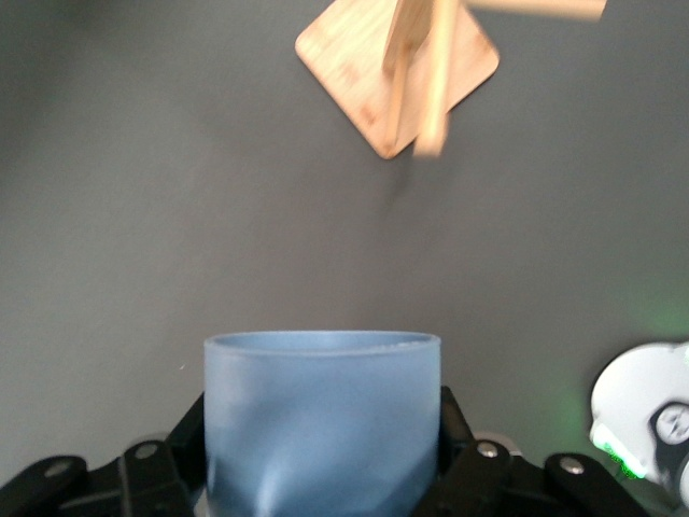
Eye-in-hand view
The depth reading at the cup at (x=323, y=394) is 111 millimeters.
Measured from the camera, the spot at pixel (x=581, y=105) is 458 millimeters away.
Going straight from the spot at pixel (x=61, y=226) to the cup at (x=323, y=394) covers 533 millimeters.
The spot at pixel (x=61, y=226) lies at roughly 509 millimeters from the camera.
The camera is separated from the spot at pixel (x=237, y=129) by 473 millimeters.
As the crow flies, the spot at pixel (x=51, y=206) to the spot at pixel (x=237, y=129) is 251 millimeters.
